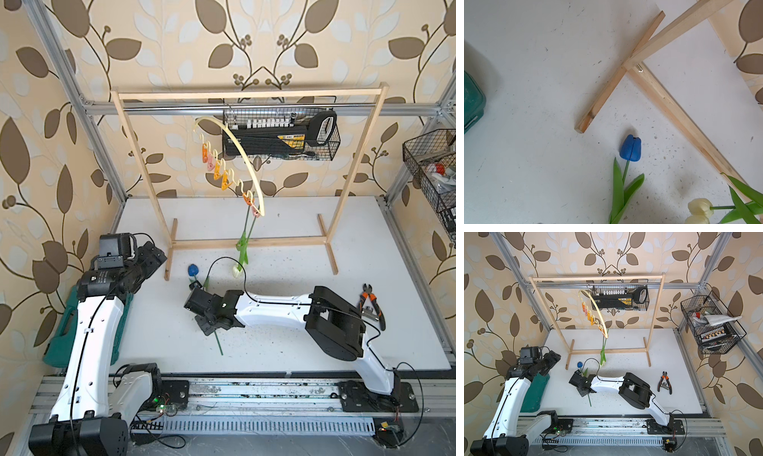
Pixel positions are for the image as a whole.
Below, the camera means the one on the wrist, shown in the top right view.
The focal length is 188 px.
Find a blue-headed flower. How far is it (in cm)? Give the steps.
Position in the image: (630, 148)
Opposite edges: (627, 160), (637, 137)
Size in the image = sqrt((637 - 627)^2 + (160 - 137)^2) = 25 px
Physical size ≈ 4.0 cm
Depth = focal length * physical size / size in the image = 188 * 4.0 / 25 = 30.1 cm
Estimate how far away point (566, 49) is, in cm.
29.2
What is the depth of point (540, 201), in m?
0.27
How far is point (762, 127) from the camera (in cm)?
59.3
